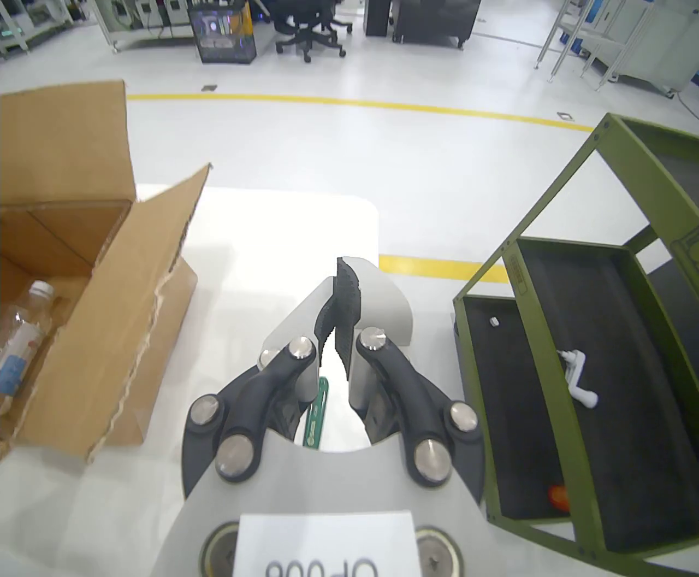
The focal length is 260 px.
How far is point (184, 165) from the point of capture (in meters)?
1.504

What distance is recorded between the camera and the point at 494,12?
3.401m

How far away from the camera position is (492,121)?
181.7cm

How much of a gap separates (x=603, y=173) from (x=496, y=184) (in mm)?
874

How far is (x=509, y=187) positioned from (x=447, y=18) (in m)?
2.140

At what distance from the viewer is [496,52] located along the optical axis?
254.2 cm

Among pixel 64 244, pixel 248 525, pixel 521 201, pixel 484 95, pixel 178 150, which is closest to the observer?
pixel 248 525

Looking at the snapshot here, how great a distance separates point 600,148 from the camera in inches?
16.02

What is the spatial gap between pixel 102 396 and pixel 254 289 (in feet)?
0.848

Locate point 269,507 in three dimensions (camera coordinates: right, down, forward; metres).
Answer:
(-0.013, 0.045, 0.050)

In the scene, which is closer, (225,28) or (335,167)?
(335,167)

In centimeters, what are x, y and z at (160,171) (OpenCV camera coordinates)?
(-100.8, -63.1, 147.7)

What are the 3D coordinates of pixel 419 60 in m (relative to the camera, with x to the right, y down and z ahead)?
(0.790, -2.074, 2.331)

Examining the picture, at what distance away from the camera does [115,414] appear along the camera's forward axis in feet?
0.485

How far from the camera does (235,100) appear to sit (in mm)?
1890

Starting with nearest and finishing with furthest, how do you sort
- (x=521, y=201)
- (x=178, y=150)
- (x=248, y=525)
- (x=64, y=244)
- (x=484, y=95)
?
(x=248, y=525)
(x=64, y=244)
(x=521, y=201)
(x=178, y=150)
(x=484, y=95)

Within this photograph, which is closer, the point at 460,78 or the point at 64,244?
the point at 64,244

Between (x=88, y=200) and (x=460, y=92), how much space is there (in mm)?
2629

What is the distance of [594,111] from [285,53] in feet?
9.292

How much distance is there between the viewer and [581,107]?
2.029 meters

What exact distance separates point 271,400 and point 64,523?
0.415 m

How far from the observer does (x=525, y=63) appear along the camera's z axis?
244.9 cm

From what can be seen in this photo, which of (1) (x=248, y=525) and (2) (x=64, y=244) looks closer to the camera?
(1) (x=248, y=525)
